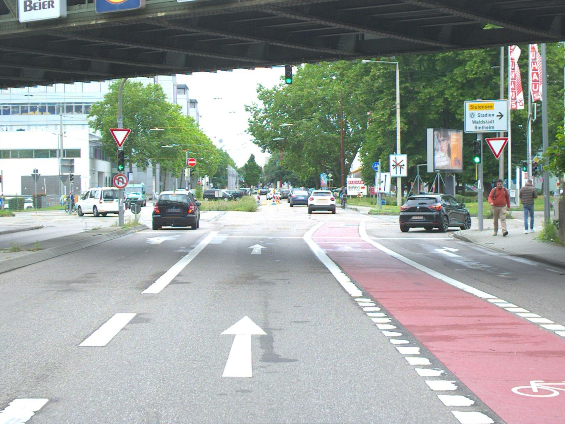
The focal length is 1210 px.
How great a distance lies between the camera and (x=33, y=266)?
2350 cm

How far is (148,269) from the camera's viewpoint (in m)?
23.4

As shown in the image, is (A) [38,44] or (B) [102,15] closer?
(B) [102,15]

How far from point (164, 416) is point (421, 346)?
4.58 meters

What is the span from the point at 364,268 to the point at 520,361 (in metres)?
13.8

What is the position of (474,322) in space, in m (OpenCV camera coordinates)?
(2.31, 1.32, 14.56)

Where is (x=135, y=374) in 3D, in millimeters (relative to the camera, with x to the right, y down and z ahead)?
(-1236, 1357, 10168)

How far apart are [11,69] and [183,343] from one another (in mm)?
26750

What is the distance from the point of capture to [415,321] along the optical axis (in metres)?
14.7

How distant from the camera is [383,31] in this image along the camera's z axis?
2717cm

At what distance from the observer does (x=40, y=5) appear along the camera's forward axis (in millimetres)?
26097

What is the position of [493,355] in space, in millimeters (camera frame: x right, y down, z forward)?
(2015, 1366, 11590)

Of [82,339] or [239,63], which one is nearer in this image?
[82,339]

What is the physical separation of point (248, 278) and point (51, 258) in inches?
238

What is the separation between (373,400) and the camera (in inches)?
359

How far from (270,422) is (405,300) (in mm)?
9531

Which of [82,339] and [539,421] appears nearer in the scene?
[539,421]

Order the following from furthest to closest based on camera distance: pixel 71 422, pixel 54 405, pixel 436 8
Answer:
pixel 436 8 > pixel 54 405 > pixel 71 422

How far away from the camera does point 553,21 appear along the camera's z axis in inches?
1102

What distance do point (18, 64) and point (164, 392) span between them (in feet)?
84.4

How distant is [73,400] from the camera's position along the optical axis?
8854 millimetres

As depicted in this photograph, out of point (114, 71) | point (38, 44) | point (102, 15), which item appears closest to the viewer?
point (102, 15)

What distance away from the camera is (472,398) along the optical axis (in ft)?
30.5
